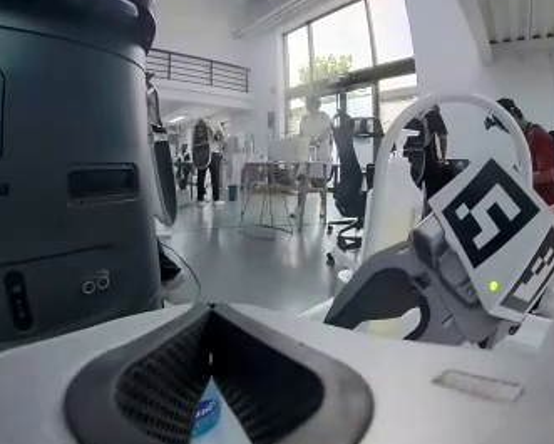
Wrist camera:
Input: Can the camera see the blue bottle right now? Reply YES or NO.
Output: YES
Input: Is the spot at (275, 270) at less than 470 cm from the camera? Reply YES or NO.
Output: YES
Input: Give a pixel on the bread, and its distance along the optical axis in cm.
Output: The camera can't see the bread from here.
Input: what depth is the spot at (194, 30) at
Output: 465.0 cm
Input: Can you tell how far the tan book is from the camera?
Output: I can't answer that: there isn't a tan book in the photo.
